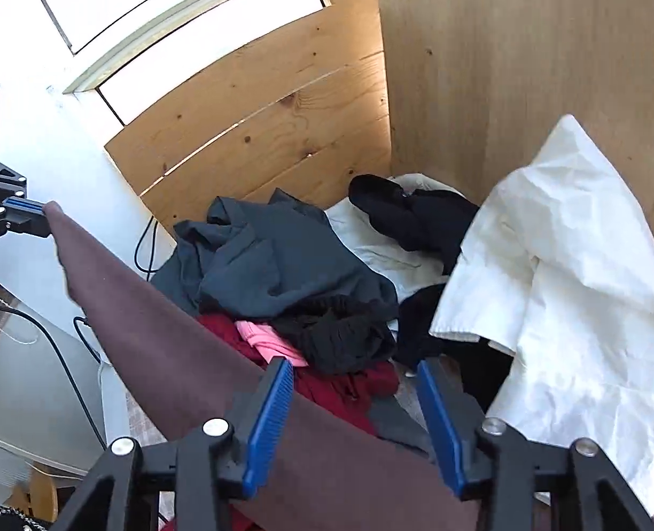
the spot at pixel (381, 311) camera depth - 284 millimetres.
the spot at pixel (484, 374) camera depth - 218 millimetres.
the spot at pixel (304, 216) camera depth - 353 millimetres.
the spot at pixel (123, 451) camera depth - 68 millimetres.
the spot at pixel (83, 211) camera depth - 366 millimetres.
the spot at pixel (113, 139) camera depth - 314 millimetres.
